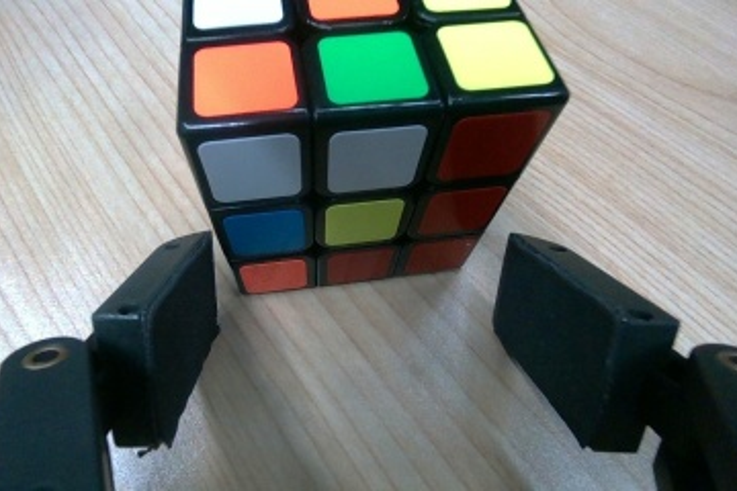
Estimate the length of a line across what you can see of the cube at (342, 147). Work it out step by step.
Physical size ~ 4.8 cm
Edge pixels: (185, 147), (535, 147)
Size in the image = 535 - 185 = 350 px
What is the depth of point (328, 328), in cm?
10.3
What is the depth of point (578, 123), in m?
0.13
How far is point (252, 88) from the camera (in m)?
0.06
